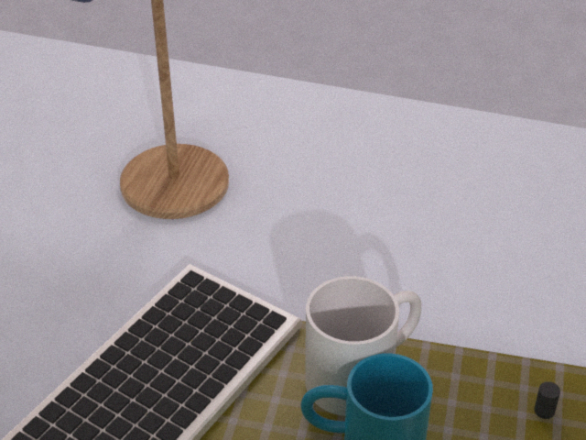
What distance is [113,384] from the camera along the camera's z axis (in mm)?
905

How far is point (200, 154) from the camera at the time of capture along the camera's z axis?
1.148 meters

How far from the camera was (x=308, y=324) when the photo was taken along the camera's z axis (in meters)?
0.864

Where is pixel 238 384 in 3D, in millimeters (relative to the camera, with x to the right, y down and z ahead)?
(-47, 142, 910)

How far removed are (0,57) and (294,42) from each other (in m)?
1.803

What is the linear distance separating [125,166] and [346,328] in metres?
0.338

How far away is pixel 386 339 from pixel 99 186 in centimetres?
41.8

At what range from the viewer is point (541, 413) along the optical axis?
89.6cm

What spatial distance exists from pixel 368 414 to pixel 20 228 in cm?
45.5

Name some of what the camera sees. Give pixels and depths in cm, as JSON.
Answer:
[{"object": "keyboard", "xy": [167, 367], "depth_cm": 92.0}, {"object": "mug", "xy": [354, 321], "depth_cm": 92.9}]

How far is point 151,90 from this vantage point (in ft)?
4.146

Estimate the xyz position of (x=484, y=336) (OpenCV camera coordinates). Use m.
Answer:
(0.176, 0.107, 0.969)

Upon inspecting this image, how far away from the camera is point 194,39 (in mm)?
3067

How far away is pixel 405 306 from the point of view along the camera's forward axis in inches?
39.27

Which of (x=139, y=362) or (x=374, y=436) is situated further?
(x=139, y=362)

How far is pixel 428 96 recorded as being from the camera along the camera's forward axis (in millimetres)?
2853

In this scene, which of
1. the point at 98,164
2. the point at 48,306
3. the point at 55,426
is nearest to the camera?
the point at 55,426

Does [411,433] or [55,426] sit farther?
[55,426]
